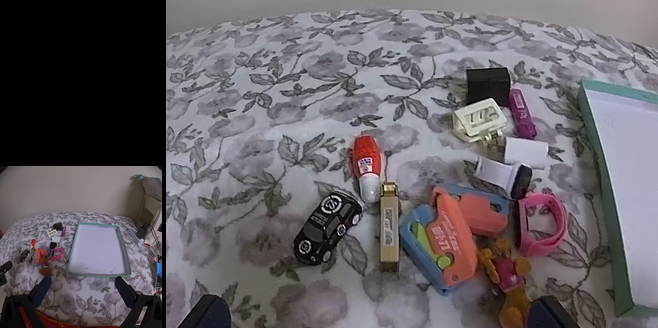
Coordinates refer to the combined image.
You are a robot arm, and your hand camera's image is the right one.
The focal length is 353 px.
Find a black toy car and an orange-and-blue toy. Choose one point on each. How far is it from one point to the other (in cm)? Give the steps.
Black toy car: at (328, 226), depth ≈ 29.7 cm
Orange-and-blue toy: at (444, 245), depth ≈ 26.9 cm
Offset across the image ≈ 9.4 cm
Depth offset = 29.7 - 26.9 = 2.8 cm
Total distance = sqrt(offset across the image^2 + depth offset^2) = sqrt(9.4^2 + 2.8^2) = 9.8 cm
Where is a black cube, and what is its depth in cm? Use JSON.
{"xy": [486, 83], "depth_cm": 37.5}
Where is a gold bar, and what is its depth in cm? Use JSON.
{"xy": [390, 227], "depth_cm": 29.3}
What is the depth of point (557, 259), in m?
0.276
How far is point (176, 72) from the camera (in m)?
0.572
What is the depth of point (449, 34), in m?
0.511
